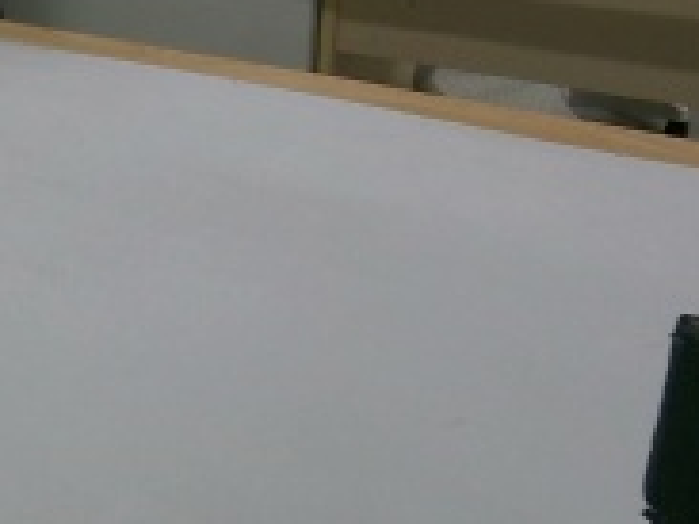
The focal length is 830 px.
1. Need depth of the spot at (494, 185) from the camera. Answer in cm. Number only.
37.7
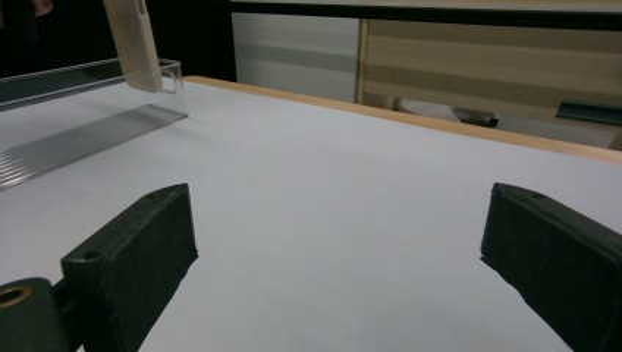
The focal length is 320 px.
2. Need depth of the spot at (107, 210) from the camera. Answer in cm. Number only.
26.3
